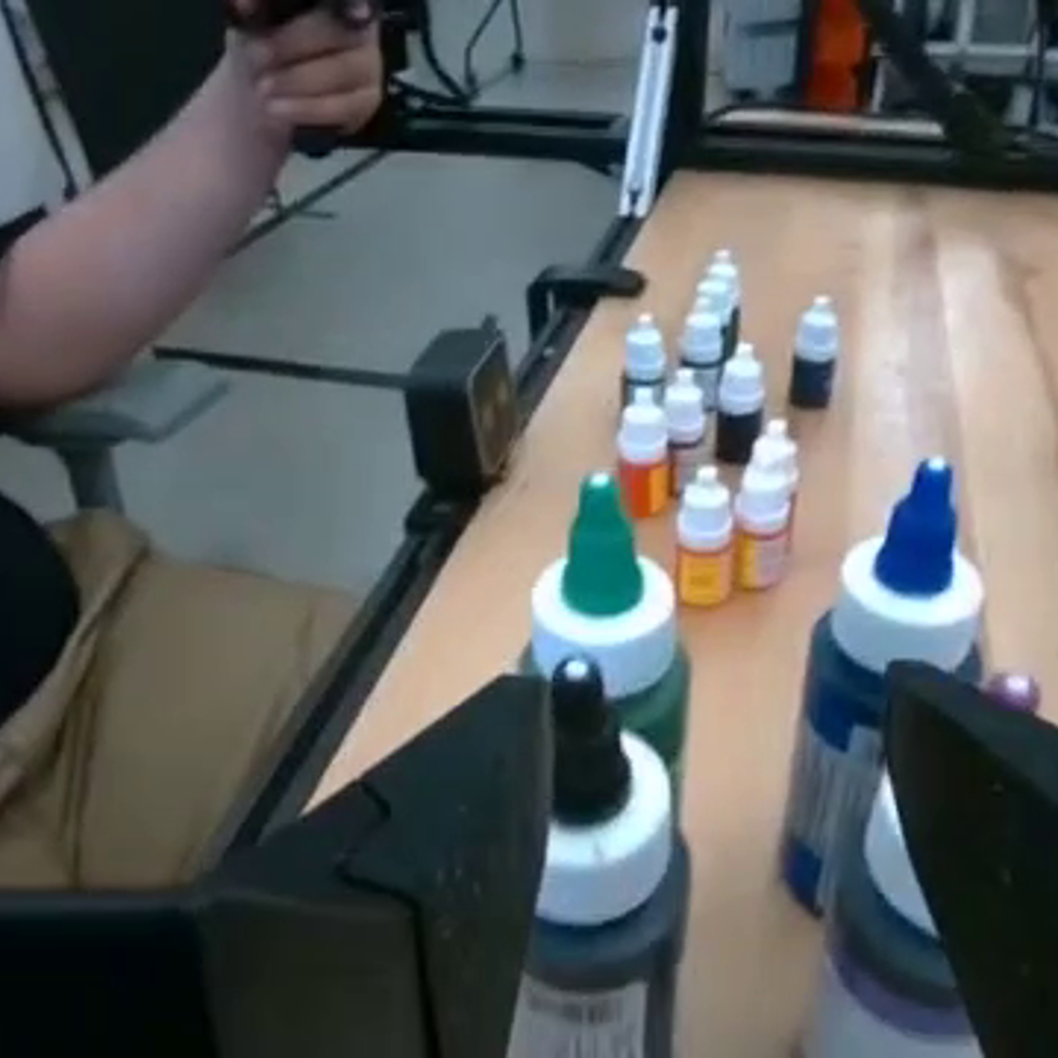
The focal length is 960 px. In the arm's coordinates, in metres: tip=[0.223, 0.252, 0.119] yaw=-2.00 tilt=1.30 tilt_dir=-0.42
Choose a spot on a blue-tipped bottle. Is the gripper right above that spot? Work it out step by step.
Blue-tipped bottle: pixel (909, 603)
Going straight down, the gripper lands: below the picture
Gap right in the picture ≈ 0.040 m
Gap up in the picture ≈ 0.059 m
Picture right, in the arm's axes = (cos(yaw), sin(yaw)) = (cos(-2.00), sin(-2.00)) = (-0.416, -0.909)
Picture up, in the arm's axes = (-sin(yaw), cos(yaw)) = (0.909, -0.416)
Move = gap right × picture right + gap up × picture up = 0.040 × (-0.416, -0.909) + 0.059 × (0.909, -0.416) = (0.037, -0.061) m
Target = tip + move = (0.223, 0.252) + (0.037, -0.061) = (0.260, 0.191) m
Length of the move = √(0.037² + (-0.061)²) = 0.071 m
Lined up (within 0.02 m)? 0.071 ≥ 0.02, so no
